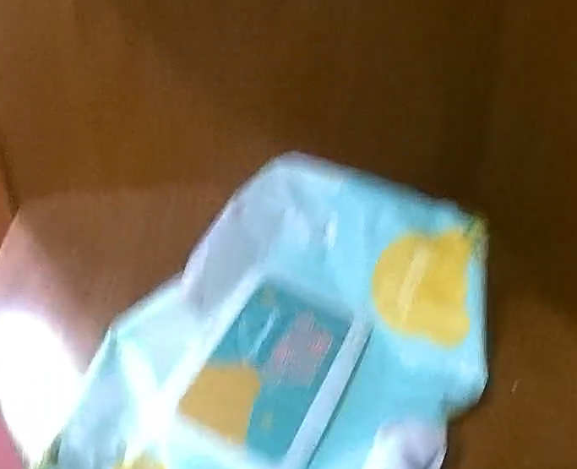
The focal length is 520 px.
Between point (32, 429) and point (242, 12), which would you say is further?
point (242, 12)

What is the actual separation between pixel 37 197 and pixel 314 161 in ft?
0.722

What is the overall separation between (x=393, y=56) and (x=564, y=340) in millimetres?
219

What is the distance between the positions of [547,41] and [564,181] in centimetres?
9.3

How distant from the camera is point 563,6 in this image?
0.878ft

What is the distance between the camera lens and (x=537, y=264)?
0.313 metres

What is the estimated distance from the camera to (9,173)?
375 millimetres

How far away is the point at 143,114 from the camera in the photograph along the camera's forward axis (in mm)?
363

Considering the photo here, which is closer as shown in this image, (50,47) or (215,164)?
(50,47)

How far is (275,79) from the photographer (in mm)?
357

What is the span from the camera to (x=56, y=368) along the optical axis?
0.237m

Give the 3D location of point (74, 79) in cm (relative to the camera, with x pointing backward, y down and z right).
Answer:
(-34.3, -11.8, -14.9)

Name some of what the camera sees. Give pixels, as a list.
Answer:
- wipes pack (293, 400)

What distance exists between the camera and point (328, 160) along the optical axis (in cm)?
39.1

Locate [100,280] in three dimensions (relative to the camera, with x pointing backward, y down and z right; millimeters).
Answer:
(-301, 24, -114)

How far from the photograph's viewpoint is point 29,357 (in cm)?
24.4

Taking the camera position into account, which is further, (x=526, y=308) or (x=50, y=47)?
(x=50, y=47)

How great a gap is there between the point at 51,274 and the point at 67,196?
10.1cm
